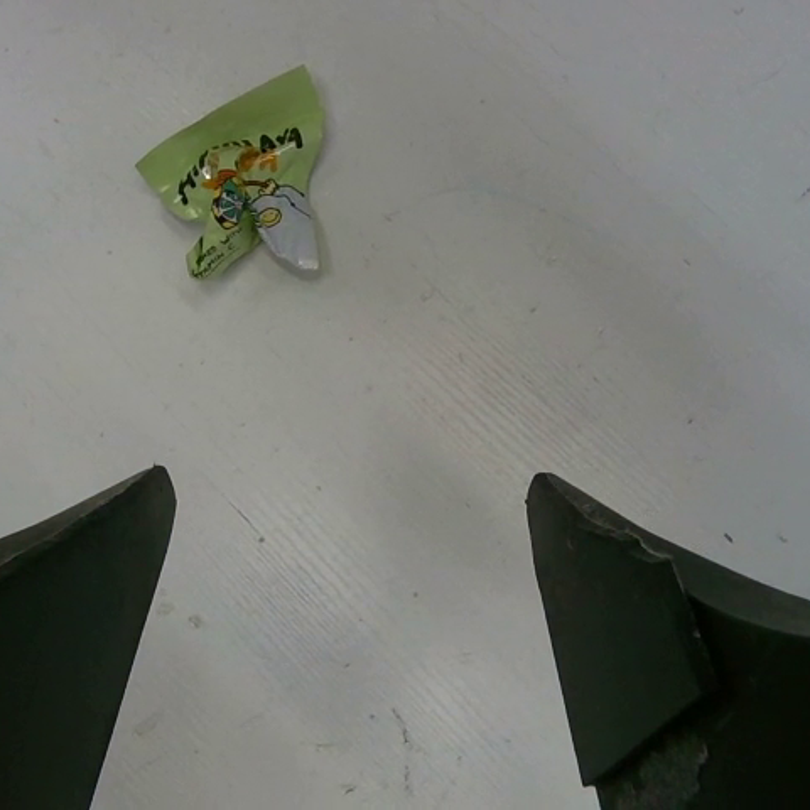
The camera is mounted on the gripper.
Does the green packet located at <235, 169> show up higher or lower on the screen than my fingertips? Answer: Higher
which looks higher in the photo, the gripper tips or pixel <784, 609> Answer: The gripper tips
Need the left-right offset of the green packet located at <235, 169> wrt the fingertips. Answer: 5.3 centimeters to the left
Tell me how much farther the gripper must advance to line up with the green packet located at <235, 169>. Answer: Approx. 16.9 centimeters
